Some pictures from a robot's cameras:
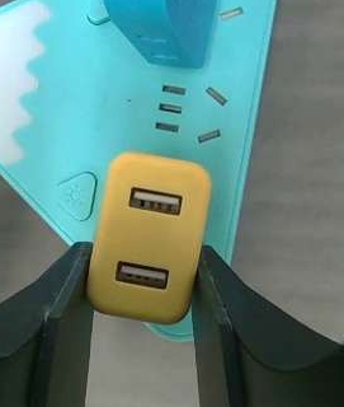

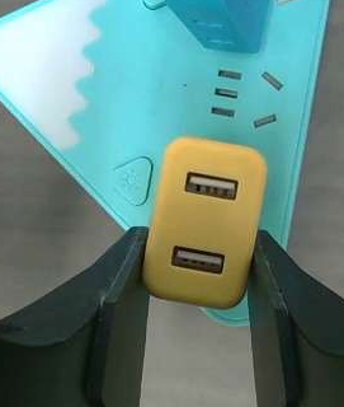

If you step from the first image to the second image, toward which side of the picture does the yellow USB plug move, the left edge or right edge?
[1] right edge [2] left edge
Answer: [1] right edge
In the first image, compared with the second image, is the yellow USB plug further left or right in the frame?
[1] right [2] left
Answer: [2] left
